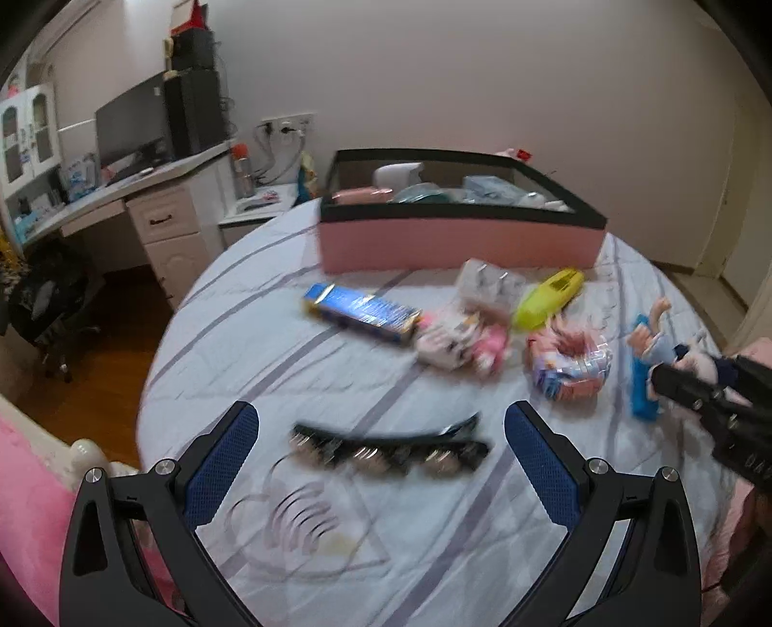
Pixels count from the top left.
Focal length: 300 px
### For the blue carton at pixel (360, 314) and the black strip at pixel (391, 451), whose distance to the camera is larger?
the blue carton

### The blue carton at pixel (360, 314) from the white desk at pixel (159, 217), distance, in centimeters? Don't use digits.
one hundred seven centimetres

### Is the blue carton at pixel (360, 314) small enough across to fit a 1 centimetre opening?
no

